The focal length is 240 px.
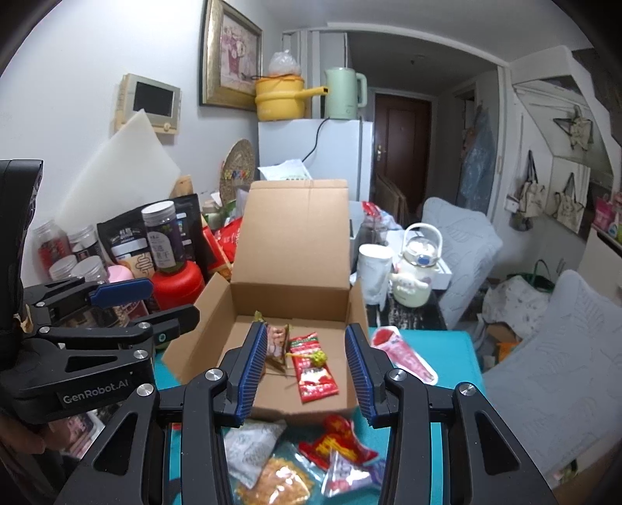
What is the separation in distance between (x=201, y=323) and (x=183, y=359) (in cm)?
7.4

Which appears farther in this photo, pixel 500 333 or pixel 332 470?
pixel 500 333

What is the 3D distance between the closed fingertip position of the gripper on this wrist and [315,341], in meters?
0.31

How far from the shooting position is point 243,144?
0.66 metres

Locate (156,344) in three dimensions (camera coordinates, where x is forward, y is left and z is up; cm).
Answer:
(10.9, 8.3, -4.4)

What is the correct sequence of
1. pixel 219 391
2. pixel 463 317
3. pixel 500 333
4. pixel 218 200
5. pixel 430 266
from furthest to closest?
pixel 463 317 → pixel 500 333 → pixel 218 200 → pixel 430 266 → pixel 219 391

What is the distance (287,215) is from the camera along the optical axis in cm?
49.3

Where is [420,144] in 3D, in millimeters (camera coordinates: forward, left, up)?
(3095, -1789, 1885)

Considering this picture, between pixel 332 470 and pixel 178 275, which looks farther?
pixel 178 275

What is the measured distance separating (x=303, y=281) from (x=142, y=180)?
0.47 meters

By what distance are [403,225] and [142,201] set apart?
989 mm

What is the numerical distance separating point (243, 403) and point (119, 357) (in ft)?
0.19

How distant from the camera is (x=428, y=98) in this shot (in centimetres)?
263.5

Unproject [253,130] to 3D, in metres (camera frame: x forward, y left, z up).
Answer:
(1.055, 0.265, 0.680)

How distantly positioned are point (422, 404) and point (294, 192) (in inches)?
19.67

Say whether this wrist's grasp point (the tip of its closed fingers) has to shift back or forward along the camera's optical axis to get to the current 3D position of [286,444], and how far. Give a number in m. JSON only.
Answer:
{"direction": "forward", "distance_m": 0.129}

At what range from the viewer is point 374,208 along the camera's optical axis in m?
0.78

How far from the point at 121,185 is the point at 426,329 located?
2.505 feet

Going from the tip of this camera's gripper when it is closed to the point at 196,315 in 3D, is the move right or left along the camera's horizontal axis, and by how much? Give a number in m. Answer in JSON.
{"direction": "left", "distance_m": 0.074}

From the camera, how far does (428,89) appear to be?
2322 mm

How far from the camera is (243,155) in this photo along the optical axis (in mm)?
701

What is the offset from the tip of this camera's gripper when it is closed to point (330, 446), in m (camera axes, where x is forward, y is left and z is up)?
(0.106, -0.030, -0.190)

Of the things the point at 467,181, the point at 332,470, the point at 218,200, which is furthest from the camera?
the point at 467,181

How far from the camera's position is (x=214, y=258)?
1.528ft

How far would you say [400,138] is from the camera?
315.8 cm

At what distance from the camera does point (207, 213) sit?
0.74m

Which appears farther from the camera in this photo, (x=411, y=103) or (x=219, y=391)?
(x=411, y=103)
